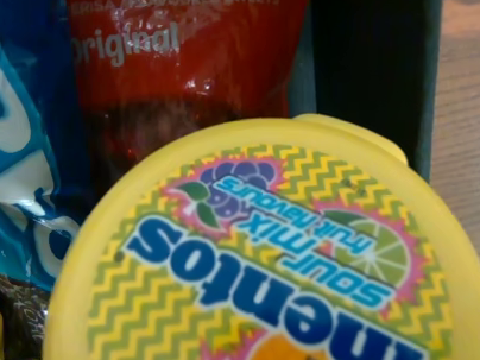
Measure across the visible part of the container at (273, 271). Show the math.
True size ≈ 6.9 cm
Edges: (68, 256), (476, 254)
Size in the image = √((476 − 68)² + (256 − 254)²) = 408 px
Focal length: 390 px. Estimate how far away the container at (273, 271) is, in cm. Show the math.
Distance = focal length × true size / size in the image = 390 × 6.9 / 408 = 6.6 cm
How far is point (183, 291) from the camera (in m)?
0.061
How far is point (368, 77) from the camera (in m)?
0.104
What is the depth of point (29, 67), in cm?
7.6
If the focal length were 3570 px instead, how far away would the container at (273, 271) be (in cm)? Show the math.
Distance = focal length × true size / size in the image = 3570 × 6.9 / 408 = 60.4 cm
